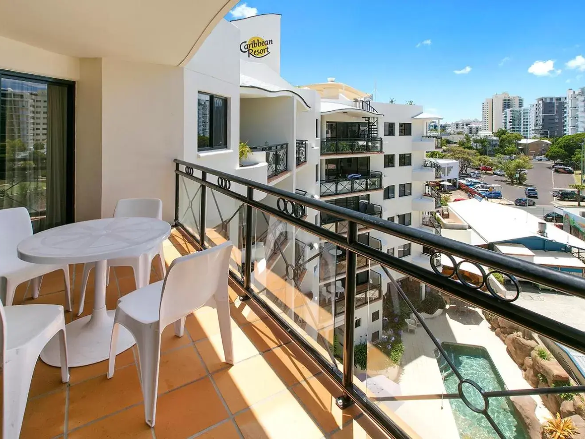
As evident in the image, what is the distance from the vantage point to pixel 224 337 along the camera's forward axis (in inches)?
73.0

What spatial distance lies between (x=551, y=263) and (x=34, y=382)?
60.8 ft

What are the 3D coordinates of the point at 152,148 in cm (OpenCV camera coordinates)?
(-195, -99, 478)

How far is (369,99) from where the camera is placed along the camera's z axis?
67.2ft

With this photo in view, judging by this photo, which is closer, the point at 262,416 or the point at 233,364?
the point at 262,416

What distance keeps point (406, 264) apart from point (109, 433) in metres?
1.41

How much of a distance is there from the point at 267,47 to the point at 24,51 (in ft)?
39.7

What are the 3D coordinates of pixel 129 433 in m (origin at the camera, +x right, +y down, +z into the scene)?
(-0.68, 0.90, 1.44)

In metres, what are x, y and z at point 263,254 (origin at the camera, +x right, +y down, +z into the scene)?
(-0.22, 0.28, 2.69)

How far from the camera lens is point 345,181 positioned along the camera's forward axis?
58.6ft

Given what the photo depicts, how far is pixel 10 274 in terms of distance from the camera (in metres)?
2.13

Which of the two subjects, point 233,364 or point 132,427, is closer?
point 132,427

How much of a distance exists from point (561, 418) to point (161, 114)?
16.7 ft

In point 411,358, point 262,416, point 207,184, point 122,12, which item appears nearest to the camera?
point 411,358

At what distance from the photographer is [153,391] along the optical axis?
56.8 inches

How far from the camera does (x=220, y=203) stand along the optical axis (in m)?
3.67

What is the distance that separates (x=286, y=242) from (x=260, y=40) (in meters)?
14.2

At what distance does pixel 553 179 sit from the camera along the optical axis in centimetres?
4708

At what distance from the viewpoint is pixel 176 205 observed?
4974 millimetres

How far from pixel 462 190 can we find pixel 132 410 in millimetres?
47230

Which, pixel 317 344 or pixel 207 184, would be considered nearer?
pixel 317 344

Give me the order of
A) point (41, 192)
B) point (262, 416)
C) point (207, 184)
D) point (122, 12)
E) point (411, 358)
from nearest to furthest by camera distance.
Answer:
point (411, 358) < point (262, 416) < point (122, 12) < point (207, 184) < point (41, 192)

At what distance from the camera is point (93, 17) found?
288 centimetres
